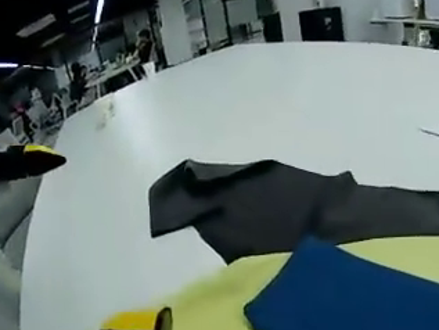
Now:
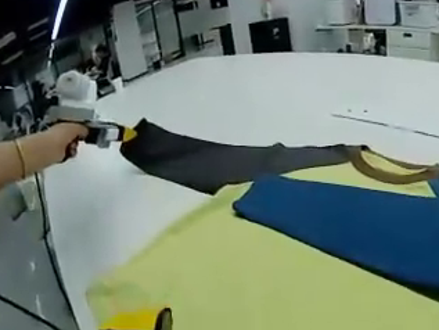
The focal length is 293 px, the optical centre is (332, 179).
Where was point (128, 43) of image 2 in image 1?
[173, 29]
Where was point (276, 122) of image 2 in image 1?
[335, 136]
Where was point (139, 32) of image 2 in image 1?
[185, 19]
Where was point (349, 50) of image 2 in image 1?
[410, 45]
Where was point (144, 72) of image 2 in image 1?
[188, 59]
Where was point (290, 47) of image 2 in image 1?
[342, 39]
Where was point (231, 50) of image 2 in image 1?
[279, 38]
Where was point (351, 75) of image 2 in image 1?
[428, 74]
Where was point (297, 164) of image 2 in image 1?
[376, 226]
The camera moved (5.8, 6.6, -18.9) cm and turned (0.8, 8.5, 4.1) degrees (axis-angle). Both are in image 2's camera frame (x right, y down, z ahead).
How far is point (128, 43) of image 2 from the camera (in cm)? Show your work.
Same point in image 1: (173, 29)
Lens distortion: too large to triangulate
Depth ≈ 459.5 cm
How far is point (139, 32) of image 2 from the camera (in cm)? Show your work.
Same point in image 1: (185, 19)
Lens distortion: too large to triangulate
Depth ≈ 469.5 cm
